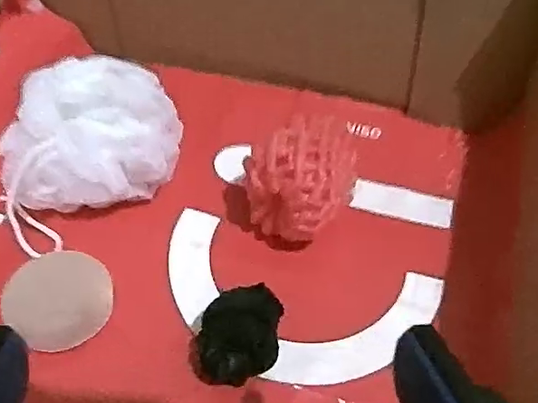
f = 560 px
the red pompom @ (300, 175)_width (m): 0.063
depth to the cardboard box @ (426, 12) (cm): 28.0
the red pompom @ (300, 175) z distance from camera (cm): 23.5
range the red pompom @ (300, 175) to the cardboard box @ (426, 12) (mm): 130
